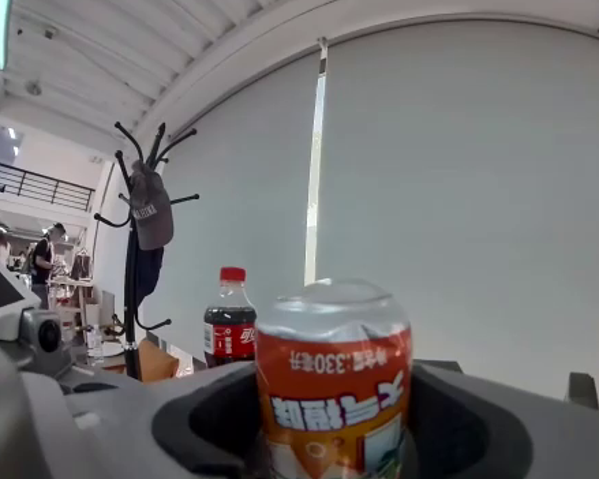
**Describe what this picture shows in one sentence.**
A gripper holds an upside-down orange-red drink can in front of a large pale shade, with a cola bottle and a black coat rack holding a cap behind it.

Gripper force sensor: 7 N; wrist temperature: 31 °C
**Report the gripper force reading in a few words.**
7 N

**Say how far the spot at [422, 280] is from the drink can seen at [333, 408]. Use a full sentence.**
Measured in 3D, the distance from the spot at [422, 280] to the drink can seen at [333, 408] is 60.1 centimetres.

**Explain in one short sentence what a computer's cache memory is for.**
It keeps frequently used data close to the processor so it can be reached quickly.

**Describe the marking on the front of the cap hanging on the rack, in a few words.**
light-coloured lettering

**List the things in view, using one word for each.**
can, bottle, cap, rack, gripper, shade, ceiling, railing, person

